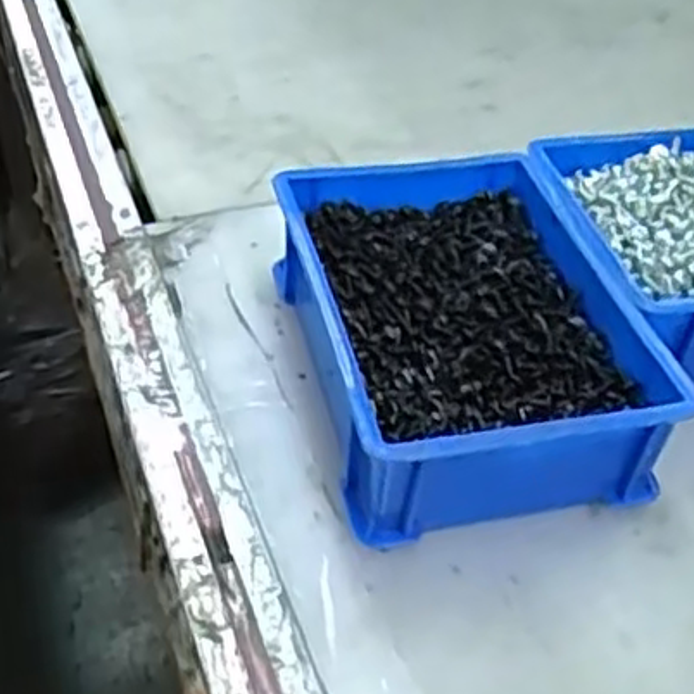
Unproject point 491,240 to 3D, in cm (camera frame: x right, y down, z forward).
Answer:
(7.5, -5.6, 53.0)

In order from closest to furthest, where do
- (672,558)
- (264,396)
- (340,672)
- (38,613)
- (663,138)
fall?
(340,672), (672,558), (264,396), (663,138), (38,613)

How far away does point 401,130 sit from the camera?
2.351 feet

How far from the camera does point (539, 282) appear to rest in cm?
51.5

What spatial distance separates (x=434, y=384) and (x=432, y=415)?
0.106 ft

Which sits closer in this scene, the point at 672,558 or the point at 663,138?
the point at 672,558

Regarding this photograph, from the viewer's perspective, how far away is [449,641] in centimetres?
41.6

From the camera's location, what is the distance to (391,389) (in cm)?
44.9

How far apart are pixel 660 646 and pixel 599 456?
0.076m

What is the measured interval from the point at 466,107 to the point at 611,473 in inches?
13.96

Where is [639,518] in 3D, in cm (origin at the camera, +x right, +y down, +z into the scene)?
(12.9, 7.4, 46.6)

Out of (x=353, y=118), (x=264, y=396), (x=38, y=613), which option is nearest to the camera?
(x=264, y=396)

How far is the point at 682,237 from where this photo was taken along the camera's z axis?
524 millimetres

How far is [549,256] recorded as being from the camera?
52.7cm

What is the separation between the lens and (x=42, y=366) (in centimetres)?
133.3

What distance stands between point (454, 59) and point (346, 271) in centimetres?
32.0

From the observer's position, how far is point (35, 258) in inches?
53.66

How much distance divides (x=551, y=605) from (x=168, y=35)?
1.715 feet

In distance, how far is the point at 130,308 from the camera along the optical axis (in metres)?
0.536

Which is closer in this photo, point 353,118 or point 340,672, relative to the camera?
point 340,672

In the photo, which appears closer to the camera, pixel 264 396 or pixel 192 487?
pixel 192 487

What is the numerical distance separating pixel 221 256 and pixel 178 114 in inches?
6.31

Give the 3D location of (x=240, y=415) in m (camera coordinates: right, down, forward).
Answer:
(-0.050, 0.031, 0.491)
